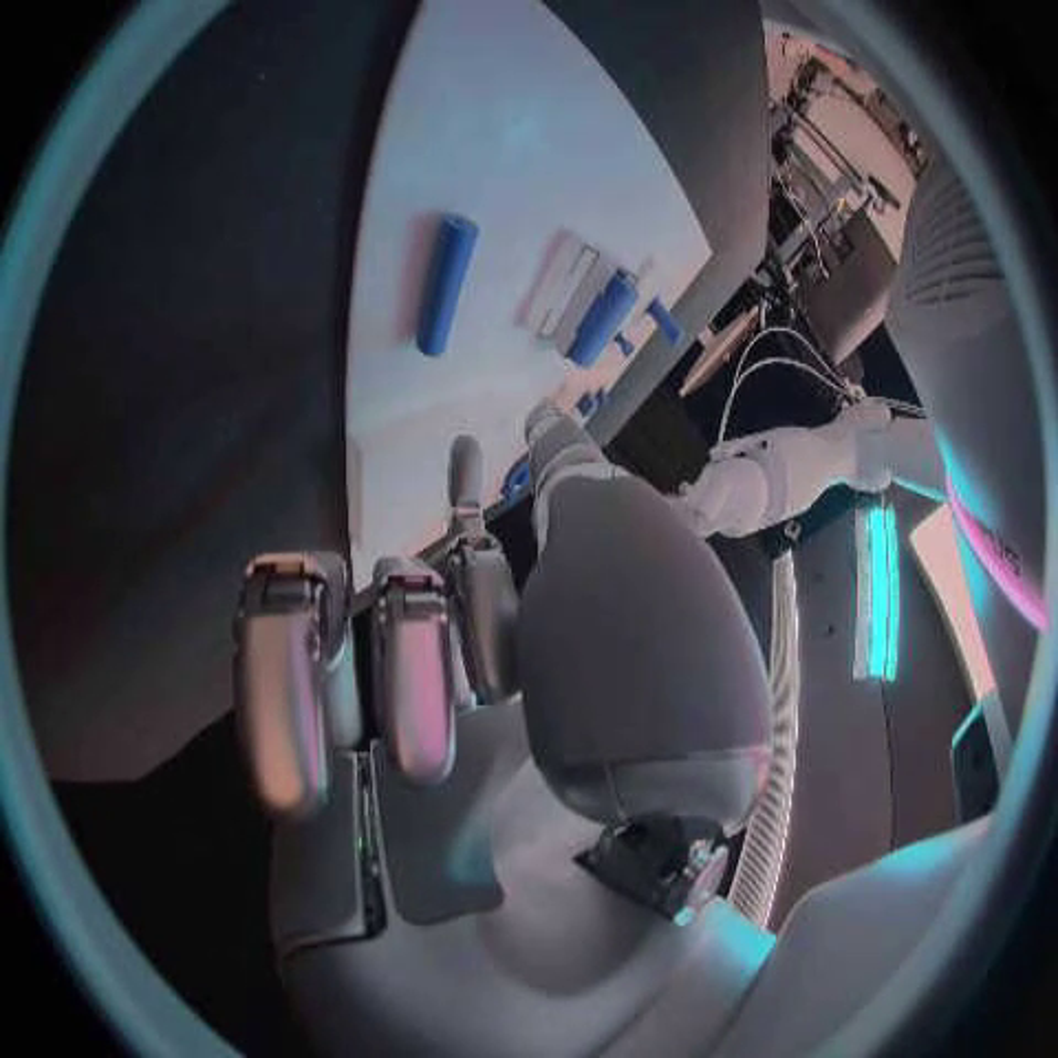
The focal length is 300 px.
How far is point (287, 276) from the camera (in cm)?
6.6
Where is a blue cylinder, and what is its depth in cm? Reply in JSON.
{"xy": [457, 236], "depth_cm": 8.2}
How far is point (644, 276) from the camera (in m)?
0.21
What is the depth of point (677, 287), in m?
0.27
